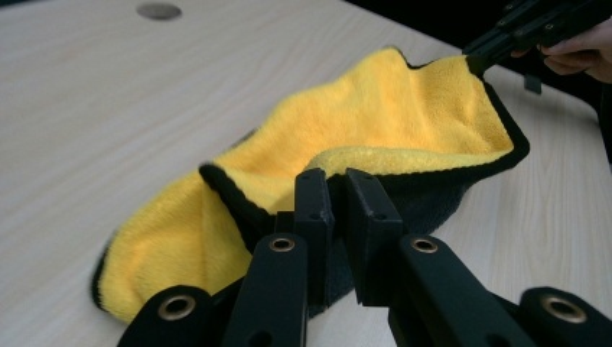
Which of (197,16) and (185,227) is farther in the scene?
(197,16)

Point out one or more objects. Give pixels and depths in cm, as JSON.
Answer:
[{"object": "cloth", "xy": [376, 116], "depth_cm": 27.5}]

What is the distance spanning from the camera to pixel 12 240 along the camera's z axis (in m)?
0.169

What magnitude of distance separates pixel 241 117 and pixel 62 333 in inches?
7.28

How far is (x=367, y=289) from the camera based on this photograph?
80 millimetres

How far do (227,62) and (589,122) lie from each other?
437 mm

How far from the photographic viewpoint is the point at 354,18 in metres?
0.467

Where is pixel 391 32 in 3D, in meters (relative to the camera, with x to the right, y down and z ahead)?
(0.126, -0.207, 0.458)

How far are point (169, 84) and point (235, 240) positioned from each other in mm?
188

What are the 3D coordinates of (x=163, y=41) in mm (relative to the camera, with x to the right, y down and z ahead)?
(-150, -140, 329)

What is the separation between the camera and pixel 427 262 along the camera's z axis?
0.215 feet

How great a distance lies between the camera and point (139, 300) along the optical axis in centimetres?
15.1

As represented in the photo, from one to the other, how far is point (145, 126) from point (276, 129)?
4.27 inches

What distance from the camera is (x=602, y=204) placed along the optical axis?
28.1 centimetres

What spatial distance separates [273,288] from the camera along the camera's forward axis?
5.8 cm

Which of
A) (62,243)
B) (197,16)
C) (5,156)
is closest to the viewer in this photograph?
(62,243)

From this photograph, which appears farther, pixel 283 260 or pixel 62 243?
pixel 62 243

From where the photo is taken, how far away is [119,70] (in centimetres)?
28.4
